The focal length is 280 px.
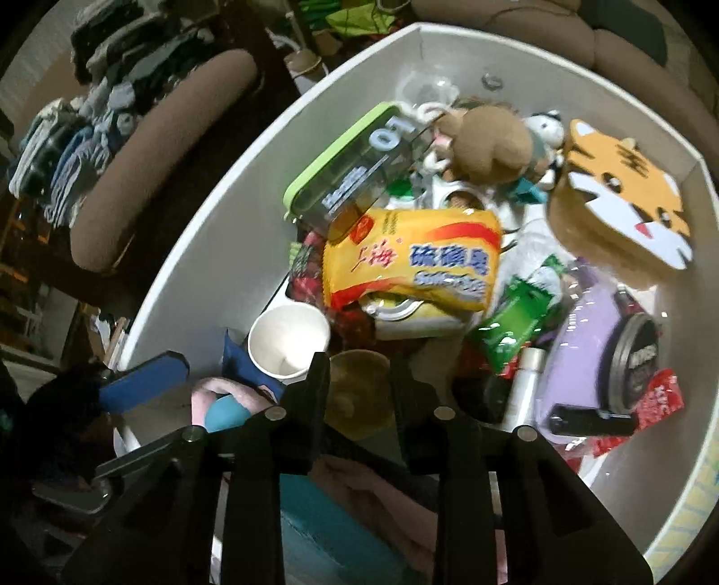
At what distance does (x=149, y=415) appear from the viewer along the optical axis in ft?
0.400

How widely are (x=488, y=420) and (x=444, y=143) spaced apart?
0.176 metres

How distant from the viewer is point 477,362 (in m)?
0.146

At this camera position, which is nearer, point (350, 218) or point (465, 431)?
point (465, 431)

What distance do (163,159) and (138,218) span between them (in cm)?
15.4

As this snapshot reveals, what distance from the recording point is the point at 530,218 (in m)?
0.183

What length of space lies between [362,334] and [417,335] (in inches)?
1.34

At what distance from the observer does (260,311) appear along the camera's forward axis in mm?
179

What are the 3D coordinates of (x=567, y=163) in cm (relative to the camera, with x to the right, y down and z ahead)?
(15.5, -9.6, 14.1)

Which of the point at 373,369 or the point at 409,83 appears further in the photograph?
the point at 409,83

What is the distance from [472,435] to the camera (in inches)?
2.57

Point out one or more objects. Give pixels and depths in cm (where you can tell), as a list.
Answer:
- white paper cup (288, 344): 15.5 cm
- brown cup (360, 396)
- white box (202, 252): 13.0 cm
- teal bottle (225, 412): 12.5 cm
- yellow packet (414, 266): 14.0 cm
- purple case (584, 360)

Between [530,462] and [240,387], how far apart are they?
0.455ft

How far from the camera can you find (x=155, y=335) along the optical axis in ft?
0.399

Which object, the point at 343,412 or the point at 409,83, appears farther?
the point at 409,83

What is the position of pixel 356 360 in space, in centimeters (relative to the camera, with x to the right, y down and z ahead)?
(0.0, 3.2, 13.2)

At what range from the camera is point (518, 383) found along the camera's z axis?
0.129m

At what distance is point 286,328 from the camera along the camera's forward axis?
15.6 centimetres
